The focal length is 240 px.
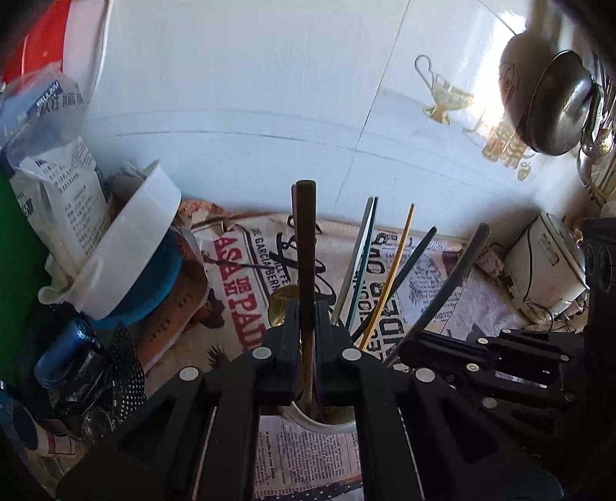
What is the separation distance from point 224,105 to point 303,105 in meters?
0.092

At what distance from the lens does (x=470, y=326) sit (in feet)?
1.154

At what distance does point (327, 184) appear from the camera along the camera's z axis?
32.7 centimetres

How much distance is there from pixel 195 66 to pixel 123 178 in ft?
0.467

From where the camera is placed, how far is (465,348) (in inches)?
4.11

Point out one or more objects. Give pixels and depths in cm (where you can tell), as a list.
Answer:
- white appliance (547,262)
- white cup (327,428): 14.6 cm
- brown wooden stick (304,239): 9.3 cm
- white tub (131,247): 14.9 cm
- white tiled wall (250,116): 24.0 cm

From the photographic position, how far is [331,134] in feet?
0.889

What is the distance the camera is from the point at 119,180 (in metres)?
0.180

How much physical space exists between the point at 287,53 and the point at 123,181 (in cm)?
21.6

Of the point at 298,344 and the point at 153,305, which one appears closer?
the point at 298,344

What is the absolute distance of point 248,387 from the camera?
0.202 ft

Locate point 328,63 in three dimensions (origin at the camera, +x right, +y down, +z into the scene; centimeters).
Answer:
(2.1, -20.1, 20.0)

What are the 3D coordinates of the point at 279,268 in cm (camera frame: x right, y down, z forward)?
(-4.4, 3.1, 35.1)

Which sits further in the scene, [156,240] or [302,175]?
[302,175]

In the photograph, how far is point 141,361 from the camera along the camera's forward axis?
0.621 ft

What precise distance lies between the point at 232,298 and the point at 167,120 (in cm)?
24.6

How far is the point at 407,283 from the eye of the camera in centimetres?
39.1
